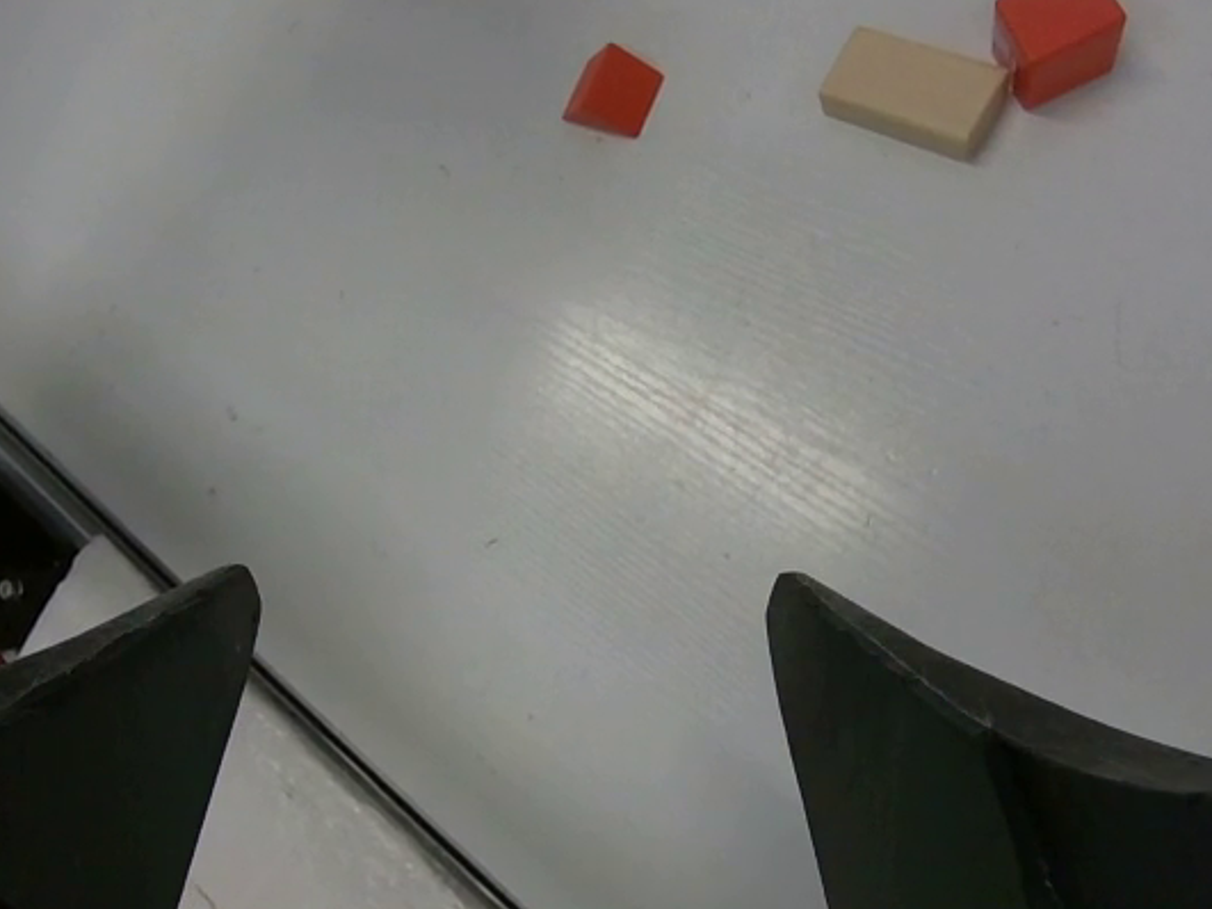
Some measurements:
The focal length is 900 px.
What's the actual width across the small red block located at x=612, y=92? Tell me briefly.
Maybe 3.2 centimeters.

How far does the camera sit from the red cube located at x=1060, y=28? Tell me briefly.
The camera is 28.3 centimeters from the red cube located at x=1060, y=28.

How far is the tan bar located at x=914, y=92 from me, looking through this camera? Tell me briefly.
It's roughly 31.5 centimeters from the lens.

